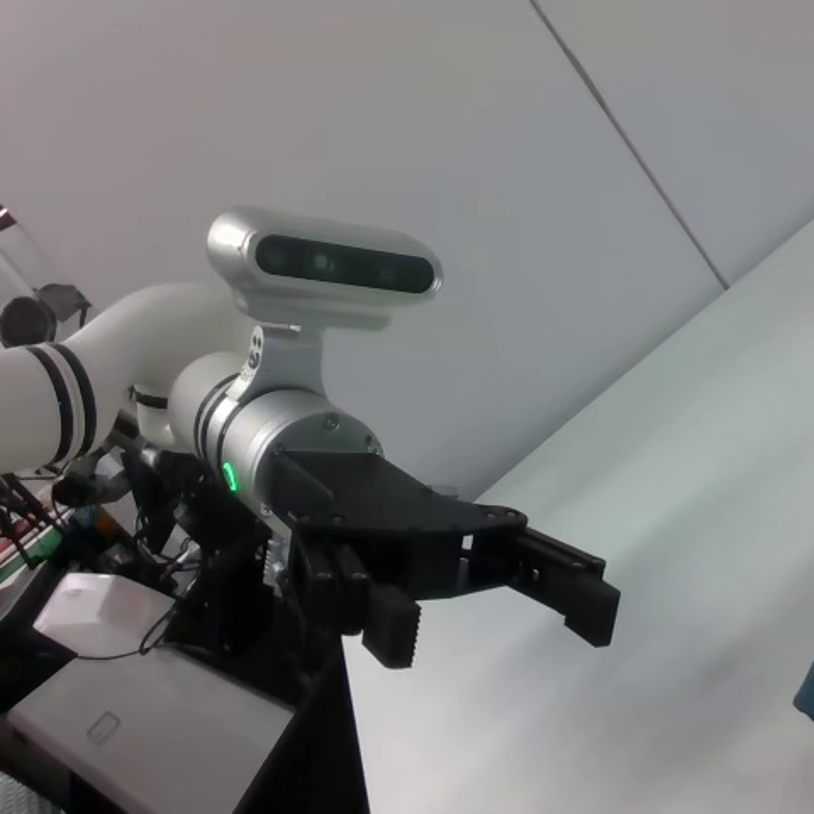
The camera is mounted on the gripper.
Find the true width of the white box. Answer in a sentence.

That'd be about 0.14 metres.

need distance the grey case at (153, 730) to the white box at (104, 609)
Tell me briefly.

About 0.23 metres, straight-line.

